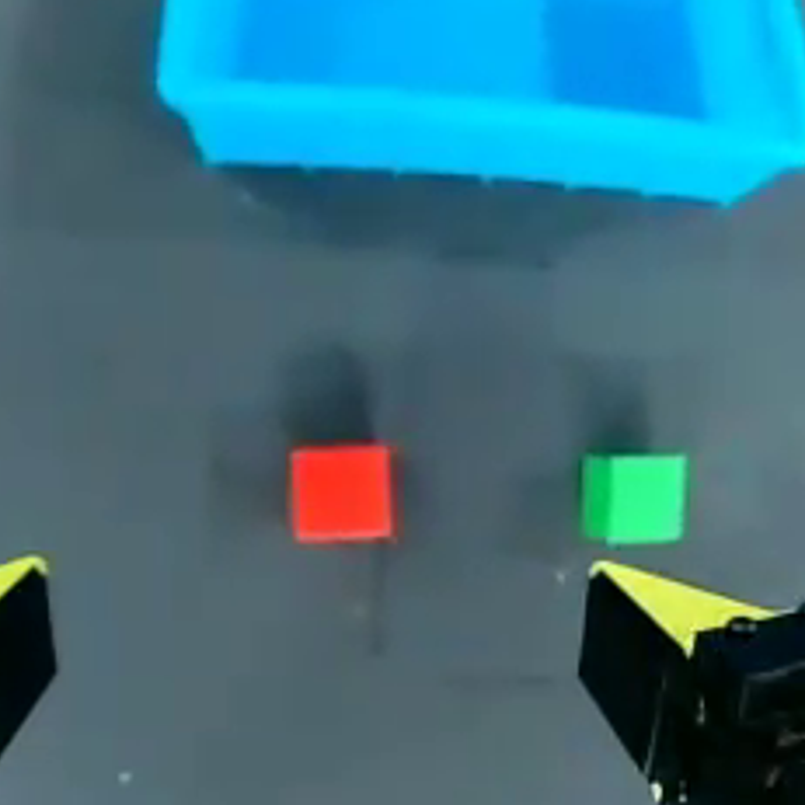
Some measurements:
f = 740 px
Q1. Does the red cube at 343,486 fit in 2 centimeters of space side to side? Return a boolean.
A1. False

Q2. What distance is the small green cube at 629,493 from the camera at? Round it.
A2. 23 centimeters

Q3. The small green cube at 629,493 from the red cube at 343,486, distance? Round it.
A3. 10 centimeters

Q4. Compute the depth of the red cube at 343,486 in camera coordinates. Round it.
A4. 23 centimeters

